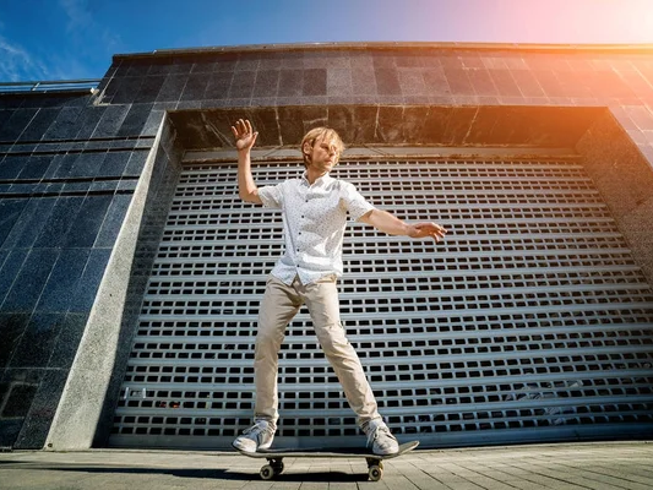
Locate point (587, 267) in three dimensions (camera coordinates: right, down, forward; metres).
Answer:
(3.99, 0.35, 4.56)

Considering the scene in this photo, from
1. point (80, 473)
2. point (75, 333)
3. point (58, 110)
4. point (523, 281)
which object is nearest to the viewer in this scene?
point (80, 473)

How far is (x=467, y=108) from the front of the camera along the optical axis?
538cm

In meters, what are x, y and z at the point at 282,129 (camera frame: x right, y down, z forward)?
(-0.83, -2.20, 5.72)

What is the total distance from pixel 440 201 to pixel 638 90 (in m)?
4.28

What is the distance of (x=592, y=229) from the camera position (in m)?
4.93

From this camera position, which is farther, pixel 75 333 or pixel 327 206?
pixel 75 333

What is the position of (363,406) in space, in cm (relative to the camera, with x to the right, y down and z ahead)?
(25, 110, 205)

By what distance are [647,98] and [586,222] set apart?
2.66 meters

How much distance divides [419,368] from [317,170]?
2.86m

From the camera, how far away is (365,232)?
4.92 meters

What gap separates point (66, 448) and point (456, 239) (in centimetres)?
551

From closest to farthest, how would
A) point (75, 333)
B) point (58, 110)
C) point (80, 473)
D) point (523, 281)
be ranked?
point (80, 473) < point (75, 333) < point (523, 281) < point (58, 110)

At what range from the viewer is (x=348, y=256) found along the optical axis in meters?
4.67

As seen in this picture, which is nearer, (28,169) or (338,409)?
(338,409)

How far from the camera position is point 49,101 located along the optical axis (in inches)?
226

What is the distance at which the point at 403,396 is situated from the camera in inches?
145

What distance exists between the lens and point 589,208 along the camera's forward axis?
16.9ft

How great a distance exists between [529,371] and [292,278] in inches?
137

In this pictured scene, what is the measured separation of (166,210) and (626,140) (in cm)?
781

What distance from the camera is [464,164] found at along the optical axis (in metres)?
5.74

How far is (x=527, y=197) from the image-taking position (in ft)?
17.3

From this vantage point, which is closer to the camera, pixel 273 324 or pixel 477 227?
pixel 273 324
